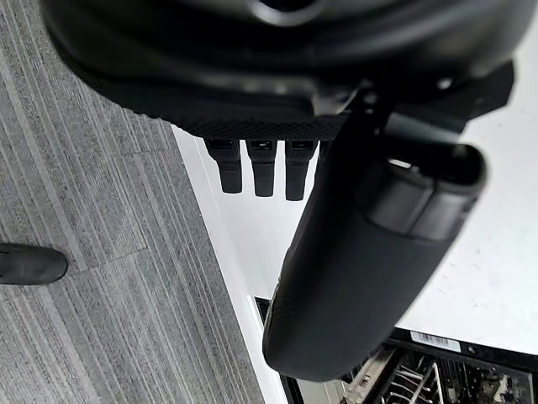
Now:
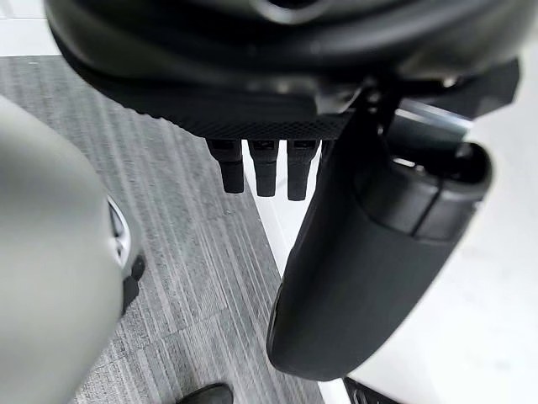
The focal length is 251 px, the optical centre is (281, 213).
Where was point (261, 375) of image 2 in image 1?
[182, 311]
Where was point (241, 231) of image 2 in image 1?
[162, 171]
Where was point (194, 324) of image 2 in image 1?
[108, 262]
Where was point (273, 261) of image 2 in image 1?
[197, 205]
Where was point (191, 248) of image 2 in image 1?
[102, 184]
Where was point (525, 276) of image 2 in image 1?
hidden
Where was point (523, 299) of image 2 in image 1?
hidden
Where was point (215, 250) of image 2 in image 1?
[132, 188]
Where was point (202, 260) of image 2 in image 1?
[116, 197]
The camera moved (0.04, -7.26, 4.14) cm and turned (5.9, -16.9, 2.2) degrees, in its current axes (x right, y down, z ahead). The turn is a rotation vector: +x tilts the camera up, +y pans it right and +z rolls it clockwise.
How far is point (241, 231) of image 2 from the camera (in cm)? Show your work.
In image 1: (162, 171)
Lens distortion: small
With the camera's turn undone = (162, 171) rotated by (-5.9, 16.9, -2.2) degrees = (244, 203)
Shift in y = 203 − 231 = -28 px
Pixels from centre = 203 − 213 = -10 px
Depth = (focal length × move down − pixels from centre × move ahead) / shift = (251 × (-7.26) − (-10) × 4.14) / (-28) = (-1822.26 − (-41.4)) / (-28) = -1780.86 / (-28) = 63.6 cm
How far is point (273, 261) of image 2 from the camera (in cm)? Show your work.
In image 1: (197, 205)
Lens distortion: small
With the camera's turn undone = (197, 205) rotated by (-5.9, 16.9, -2.2) degrees = (274, 232)
Shift in y = 232 − 261 = -29 px
Pixels from centre = 232 − 213 = 19 px
Depth = (focal length × move down − pixels from centre × move ahead) / shift = (251 × (-7.26) − 19 × 4.14) / (-29) = (-1822.26 − 78.66) / (-29) = -1900.92 / (-29) = 65.5 cm
